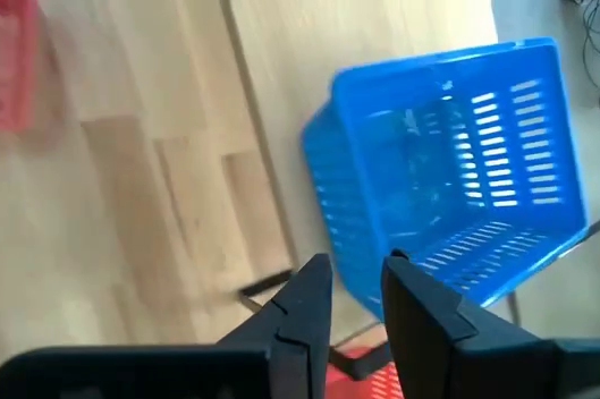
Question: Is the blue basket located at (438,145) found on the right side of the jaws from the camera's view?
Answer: Yes.

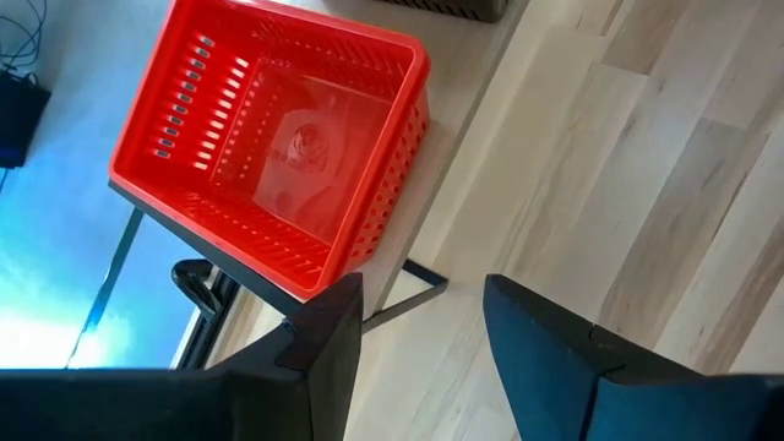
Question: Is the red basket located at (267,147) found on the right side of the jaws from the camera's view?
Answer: No.

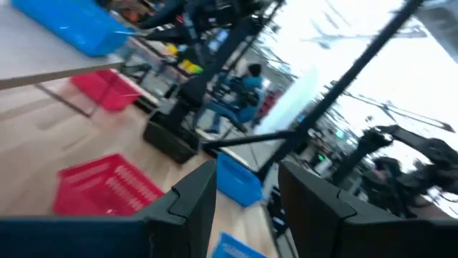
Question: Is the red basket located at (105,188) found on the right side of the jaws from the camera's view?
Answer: No.

